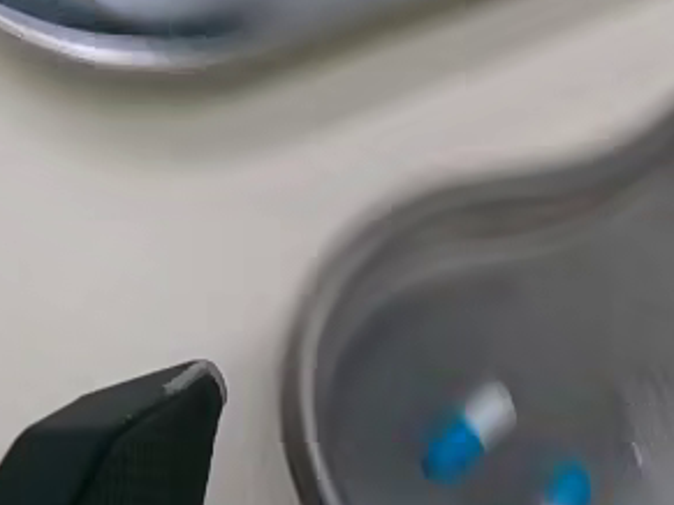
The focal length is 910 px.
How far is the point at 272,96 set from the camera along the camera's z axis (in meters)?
0.207

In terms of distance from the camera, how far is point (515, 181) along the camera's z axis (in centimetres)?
18.7

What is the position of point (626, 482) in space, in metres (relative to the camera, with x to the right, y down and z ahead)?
(0.060, 0.048, 0.178)

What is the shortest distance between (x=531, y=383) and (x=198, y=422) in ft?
0.343

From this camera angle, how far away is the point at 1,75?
204mm

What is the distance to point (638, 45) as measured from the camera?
231mm

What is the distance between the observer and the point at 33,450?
7.6 centimetres

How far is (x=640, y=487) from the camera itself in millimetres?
178

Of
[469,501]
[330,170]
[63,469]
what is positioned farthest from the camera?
[330,170]

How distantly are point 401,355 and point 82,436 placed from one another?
11.2 centimetres

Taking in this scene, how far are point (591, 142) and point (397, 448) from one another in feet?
0.298

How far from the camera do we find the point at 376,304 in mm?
183

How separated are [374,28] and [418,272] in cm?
6.6

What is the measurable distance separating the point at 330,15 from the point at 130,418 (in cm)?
12.9

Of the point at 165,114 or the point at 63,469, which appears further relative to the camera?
the point at 165,114

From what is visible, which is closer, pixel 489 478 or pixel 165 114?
pixel 489 478

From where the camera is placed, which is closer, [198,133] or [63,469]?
[63,469]

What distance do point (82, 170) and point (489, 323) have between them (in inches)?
3.50

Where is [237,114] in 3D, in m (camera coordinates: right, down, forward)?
(-0.021, -0.029, 0.204)

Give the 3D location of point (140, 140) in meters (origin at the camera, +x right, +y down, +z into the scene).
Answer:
(-0.040, -0.023, 0.199)

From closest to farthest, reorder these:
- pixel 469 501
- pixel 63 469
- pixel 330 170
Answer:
pixel 63 469
pixel 469 501
pixel 330 170

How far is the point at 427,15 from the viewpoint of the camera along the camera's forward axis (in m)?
0.225

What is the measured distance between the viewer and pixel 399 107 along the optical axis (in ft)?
0.690
